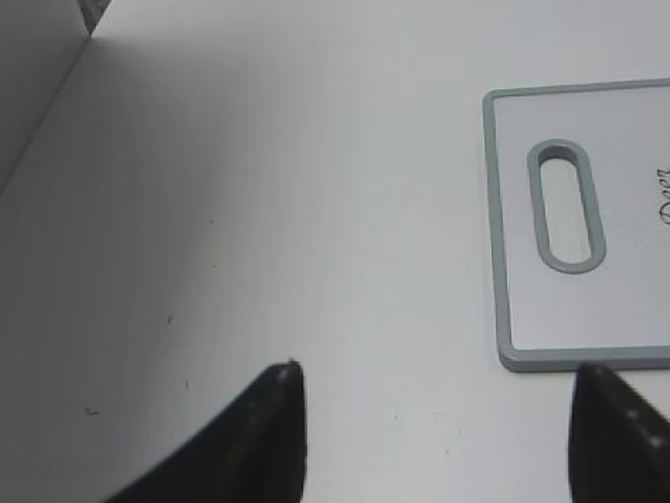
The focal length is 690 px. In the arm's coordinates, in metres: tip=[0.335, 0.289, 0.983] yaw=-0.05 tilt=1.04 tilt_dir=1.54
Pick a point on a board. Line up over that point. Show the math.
Board: pixel (618, 323)
Where the gripper would land: below the picture
Error right in the picture ≈ 0.096 m
Error up in the picture ≈ 0.152 m
Picture right, in the arm's axes = (cos(yaw), sin(yaw)) = (cos(-0.05), sin(-0.05)) = (0.999, -0.050)
Picture up, in the arm's axes = (-sin(yaw), cos(yaw)) = (0.050, 0.999)
Move = error right * picture right + error up * picture up = 0.096 * (0.999, -0.050) + 0.152 * (0.050, 0.999) = (0.104, 0.147) m
Target = tip + move = (0.335, 0.289) + (0.104, 0.147) = (0.439, 0.436) m
Distance to move = sqrt(0.104^2 + 0.147^2) = 0.180 m
Already lined up (within 0.02 m)? 0.180 >= 0.02, so no
